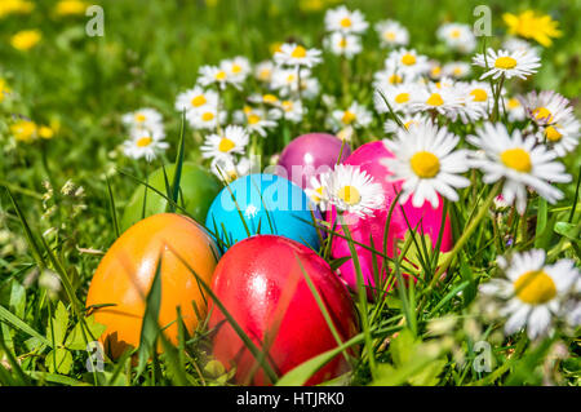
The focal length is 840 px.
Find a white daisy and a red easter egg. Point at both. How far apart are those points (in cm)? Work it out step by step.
White daisy: at (517, 164), depth ≈ 22.7 cm
Red easter egg: at (278, 309), depth ≈ 25.4 cm
Offset in the image plane ≈ 7.7 cm
Depth offset = 25.4 - 22.7 = 2.7 cm
Distance = √(offset in the image plane² + depth offset²) = √(7.7² + 2.7²) = 8.2 cm
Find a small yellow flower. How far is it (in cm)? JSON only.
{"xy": [532, 26], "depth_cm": 45.9}
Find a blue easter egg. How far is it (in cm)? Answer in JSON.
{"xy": [262, 211], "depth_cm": 30.9}
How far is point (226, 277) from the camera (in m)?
0.263
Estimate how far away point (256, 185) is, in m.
0.313
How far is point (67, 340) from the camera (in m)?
0.278
